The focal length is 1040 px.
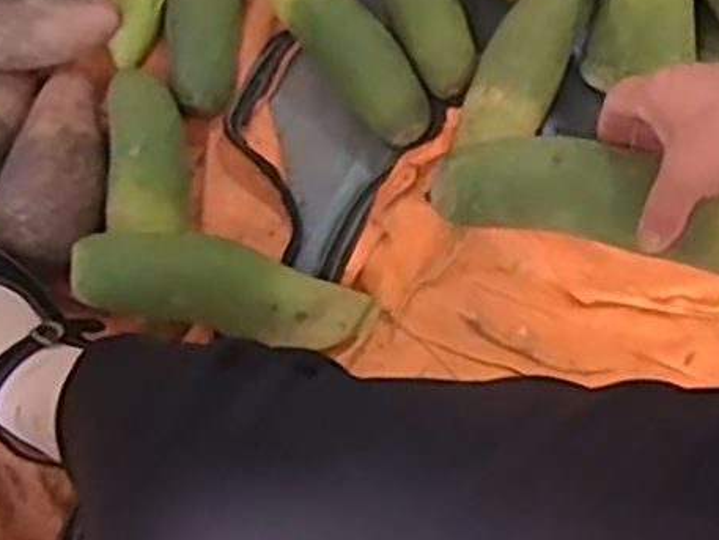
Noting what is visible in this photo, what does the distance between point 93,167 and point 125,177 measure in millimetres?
36

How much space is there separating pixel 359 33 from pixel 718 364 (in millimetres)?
360

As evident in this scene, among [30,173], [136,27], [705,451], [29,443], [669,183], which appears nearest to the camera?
[705,451]

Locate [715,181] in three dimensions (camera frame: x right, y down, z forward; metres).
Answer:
(0.173, -0.043, 0.499)

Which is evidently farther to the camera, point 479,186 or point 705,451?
point 479,186

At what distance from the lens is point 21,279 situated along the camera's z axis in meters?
0.712

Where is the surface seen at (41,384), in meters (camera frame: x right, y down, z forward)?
(-0.193, 0.070, 0.640)

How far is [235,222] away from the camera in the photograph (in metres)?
0.798

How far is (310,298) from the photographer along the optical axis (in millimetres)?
716

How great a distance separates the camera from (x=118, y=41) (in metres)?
0.824

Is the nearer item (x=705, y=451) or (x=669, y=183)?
(x=705, y=451)

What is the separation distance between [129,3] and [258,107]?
0.129 m

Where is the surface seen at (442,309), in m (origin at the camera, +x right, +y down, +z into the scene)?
(0.062, 0.029, 0.763)

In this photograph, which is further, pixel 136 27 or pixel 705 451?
pixel 136 27

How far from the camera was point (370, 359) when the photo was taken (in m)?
0.744

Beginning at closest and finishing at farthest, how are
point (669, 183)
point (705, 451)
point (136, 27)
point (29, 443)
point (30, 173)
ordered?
point (705, 451) → point (669, 183) → point (29, 443) → point (30, 173) → point (136, 27)

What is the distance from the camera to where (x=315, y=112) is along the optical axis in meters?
0.830

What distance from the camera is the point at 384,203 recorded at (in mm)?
775

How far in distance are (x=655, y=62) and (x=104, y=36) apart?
0.415m

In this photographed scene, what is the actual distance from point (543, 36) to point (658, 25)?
0.085 m

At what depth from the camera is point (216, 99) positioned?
800 millimetres

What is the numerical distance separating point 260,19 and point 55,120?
7.27 inches

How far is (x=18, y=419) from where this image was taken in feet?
2.074
